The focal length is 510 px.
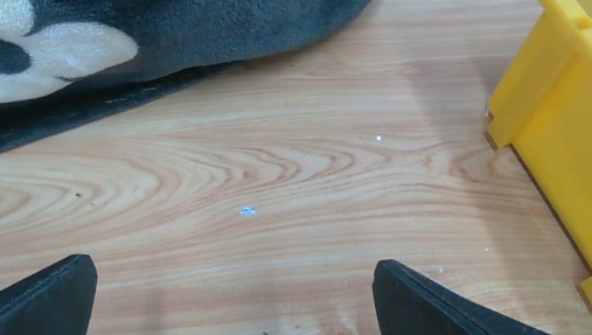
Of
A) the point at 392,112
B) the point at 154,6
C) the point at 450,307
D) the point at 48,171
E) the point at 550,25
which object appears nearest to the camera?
the point at 450,307

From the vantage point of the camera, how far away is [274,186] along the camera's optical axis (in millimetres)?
256

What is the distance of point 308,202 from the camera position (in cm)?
25.1

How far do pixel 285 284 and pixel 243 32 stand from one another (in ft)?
0.391

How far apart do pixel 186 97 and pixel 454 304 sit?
0.695 feet

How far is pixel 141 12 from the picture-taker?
202mm

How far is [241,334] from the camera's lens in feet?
0.690

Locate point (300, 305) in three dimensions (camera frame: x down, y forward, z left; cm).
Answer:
(6.1, 22.0, -0.2)

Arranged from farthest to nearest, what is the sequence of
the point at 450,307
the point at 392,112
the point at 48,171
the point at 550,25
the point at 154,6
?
the point at 392,112
the point at 48,171
the point at 550,25
the point at 154,6
the point at 450,307

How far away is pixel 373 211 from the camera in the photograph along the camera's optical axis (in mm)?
251

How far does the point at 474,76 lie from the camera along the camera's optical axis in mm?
309

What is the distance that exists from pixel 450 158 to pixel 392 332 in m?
0.157

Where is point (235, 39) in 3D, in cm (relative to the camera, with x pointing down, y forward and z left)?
(-6.1, 24.4, 3.0)

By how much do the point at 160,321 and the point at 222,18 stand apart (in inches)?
5.36

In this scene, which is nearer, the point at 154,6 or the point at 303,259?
the point at 154,6

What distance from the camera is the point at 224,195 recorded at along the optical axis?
250 millimetres

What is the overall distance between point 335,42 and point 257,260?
15.3cm

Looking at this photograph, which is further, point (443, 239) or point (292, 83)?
point (292, 83)

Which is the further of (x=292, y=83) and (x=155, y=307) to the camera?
(x=292, y=83)

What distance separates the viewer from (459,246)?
0.243 meters

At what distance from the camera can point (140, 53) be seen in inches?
8.91

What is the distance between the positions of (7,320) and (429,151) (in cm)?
22.5

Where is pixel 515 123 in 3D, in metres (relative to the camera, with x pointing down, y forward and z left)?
(-0.021, 0.259, -0.104)
